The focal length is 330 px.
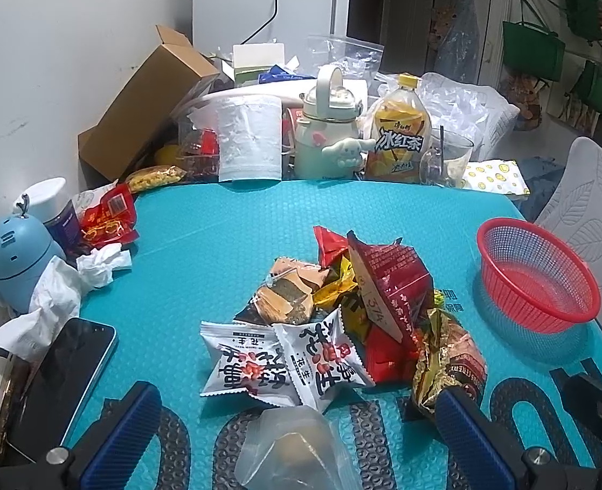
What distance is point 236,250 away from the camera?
0.37 m

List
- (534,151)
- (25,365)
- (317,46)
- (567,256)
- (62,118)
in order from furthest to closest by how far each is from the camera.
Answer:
(534,151) → (317,46) → (62,118) → (567,256) → (25,365)

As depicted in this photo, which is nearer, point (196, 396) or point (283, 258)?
point (196, 396)

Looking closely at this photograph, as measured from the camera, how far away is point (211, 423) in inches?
8.30

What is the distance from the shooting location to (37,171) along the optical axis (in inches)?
13.32

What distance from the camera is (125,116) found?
1.438 ft

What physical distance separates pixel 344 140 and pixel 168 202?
0.27m

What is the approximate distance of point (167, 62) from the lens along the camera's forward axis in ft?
1.34

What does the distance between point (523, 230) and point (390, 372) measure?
0.30 meters

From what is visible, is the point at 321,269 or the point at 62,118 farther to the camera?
the point at 62,118

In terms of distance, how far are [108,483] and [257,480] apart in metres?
0.10

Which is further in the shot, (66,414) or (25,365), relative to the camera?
(25,365)

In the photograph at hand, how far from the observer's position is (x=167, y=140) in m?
0.54

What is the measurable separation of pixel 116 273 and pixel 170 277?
0.07 m

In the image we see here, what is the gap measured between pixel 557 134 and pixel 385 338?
243.1 centimetres

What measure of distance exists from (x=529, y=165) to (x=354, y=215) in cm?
171.0

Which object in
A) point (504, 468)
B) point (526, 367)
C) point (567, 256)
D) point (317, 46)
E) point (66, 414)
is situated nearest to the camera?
point (504, 468)

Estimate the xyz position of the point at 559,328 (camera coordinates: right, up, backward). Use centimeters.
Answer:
(27.9, -7.8, -26.8)

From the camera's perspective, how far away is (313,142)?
472 mm

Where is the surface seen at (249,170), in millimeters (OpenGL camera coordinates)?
(-71, 106, -458)

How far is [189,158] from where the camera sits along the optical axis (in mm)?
516

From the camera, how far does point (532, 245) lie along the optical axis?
0.38 meters

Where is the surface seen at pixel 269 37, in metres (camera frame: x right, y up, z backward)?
(-0.098, 0.686, -0.932)
